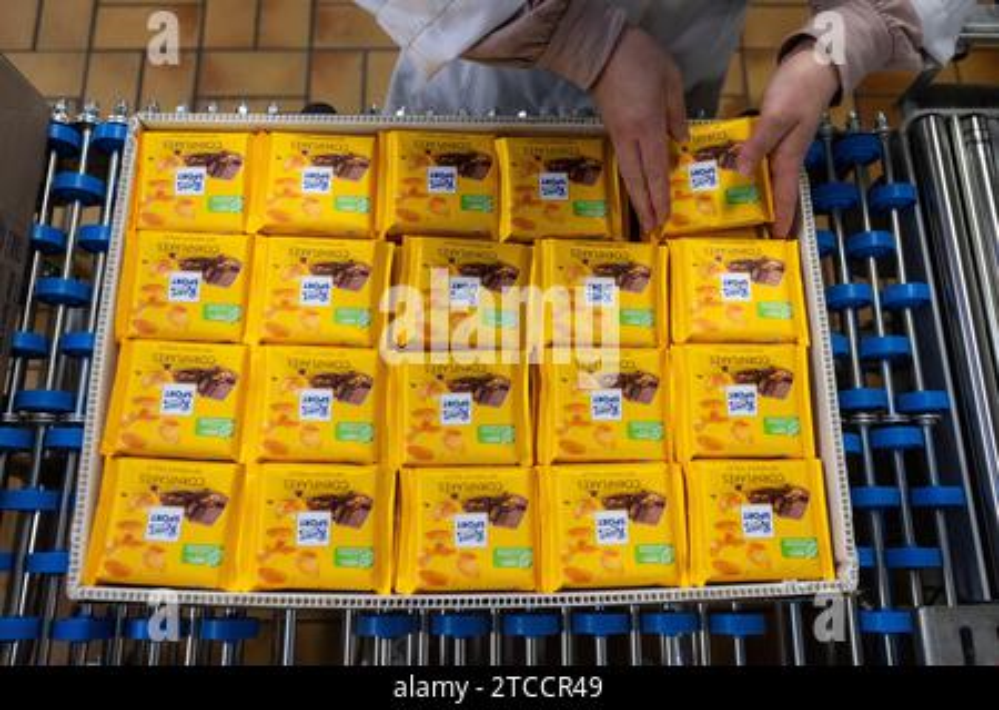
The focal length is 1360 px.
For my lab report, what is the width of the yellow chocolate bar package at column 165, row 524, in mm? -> 92
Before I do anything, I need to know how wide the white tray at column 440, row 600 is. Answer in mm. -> 357
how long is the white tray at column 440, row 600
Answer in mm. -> 547
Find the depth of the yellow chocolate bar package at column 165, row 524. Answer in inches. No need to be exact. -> 38
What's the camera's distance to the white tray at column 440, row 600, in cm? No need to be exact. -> 95
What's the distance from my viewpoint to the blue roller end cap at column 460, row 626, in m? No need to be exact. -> 0.99
